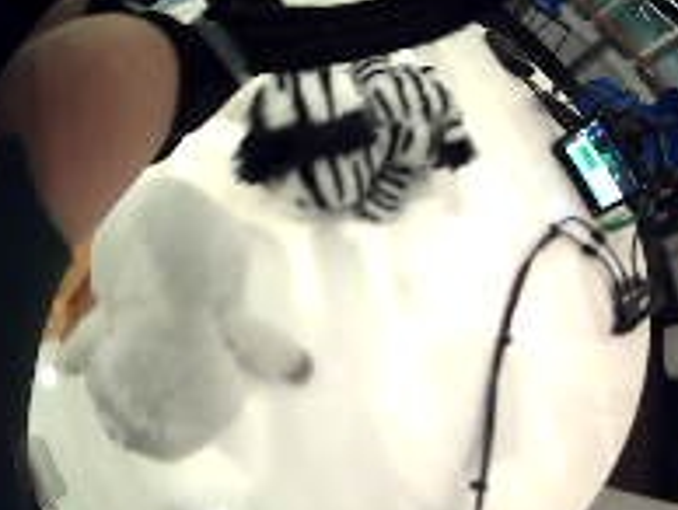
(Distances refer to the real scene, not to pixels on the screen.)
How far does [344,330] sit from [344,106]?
135 millimetres

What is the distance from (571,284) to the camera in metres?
0.238

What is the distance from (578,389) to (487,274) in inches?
6.54

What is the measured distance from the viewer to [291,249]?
0.194m

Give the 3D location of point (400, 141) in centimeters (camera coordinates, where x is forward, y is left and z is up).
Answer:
(17.0, -3.6, 7.2)

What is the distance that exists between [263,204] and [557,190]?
0.342 meters

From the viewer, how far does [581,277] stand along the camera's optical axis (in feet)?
0.808

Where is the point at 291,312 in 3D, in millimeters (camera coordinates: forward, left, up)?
(178, 30, -36)

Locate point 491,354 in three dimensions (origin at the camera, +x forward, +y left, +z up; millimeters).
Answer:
(192, -118, -76)

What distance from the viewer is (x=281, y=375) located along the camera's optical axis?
0.521 feet

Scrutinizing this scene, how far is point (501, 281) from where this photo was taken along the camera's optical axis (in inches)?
8.59

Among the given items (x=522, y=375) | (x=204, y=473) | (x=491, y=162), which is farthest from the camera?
(x=491, y=162)

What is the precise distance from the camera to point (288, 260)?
19.0 cm

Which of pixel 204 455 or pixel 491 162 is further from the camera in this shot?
pixel 491 162

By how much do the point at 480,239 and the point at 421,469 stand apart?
193 mm

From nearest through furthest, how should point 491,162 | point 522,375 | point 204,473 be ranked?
point 204,473 < point 522,375 < point 491,162

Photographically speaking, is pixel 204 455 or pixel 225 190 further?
pixel 225 190

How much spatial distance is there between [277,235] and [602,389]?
37.4 centimetres

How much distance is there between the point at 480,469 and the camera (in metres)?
0.154

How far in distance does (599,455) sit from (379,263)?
1.121ft

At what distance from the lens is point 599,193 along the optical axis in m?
0.275

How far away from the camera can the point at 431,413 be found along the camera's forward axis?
0.168m

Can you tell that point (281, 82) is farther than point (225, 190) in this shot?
No
